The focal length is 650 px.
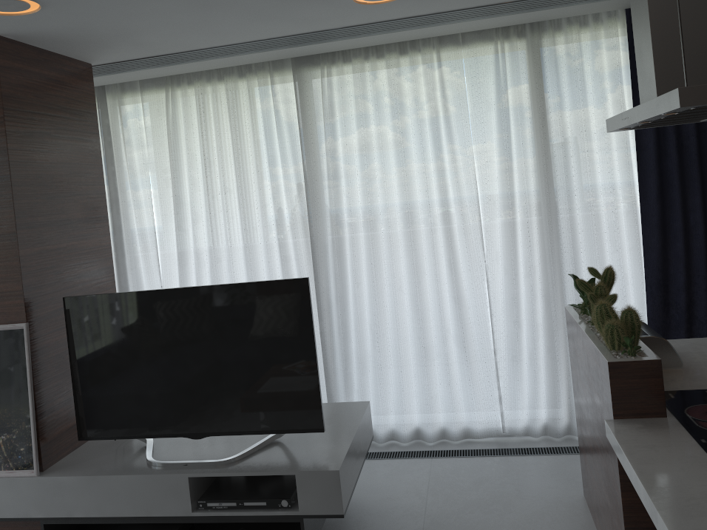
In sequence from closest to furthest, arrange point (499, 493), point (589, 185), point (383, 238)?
point (499, 493) < point (589, 185) < point (383, 238)

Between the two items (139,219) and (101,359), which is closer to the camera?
(101,359)

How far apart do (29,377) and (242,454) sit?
41.0 inches

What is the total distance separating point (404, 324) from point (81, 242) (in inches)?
79.3

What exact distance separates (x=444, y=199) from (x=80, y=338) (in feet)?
7.26

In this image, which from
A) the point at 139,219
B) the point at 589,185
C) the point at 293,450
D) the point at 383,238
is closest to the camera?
the point at 293,450

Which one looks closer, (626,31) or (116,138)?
(626,31)

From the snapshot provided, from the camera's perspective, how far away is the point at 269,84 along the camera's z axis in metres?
4.25

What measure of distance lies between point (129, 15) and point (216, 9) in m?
0.39

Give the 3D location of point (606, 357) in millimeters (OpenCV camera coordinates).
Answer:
(910, 329, 2407)

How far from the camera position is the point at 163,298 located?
308 centimetres

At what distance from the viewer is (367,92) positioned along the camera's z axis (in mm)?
4124

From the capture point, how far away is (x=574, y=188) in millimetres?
4014

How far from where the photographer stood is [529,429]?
4.21 meters

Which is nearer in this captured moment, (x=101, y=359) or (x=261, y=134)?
(x=101, y=359)

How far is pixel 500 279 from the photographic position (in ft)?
13.6

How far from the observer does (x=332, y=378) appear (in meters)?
4.40

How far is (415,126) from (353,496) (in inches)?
87.1

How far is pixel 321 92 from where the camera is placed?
13.7 ft

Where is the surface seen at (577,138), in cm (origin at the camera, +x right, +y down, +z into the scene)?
(136, -77, 393)

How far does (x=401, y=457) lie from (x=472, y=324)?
0.92 m

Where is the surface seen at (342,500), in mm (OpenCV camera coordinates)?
(-49, 974, 2833)

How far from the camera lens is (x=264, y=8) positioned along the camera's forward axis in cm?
296
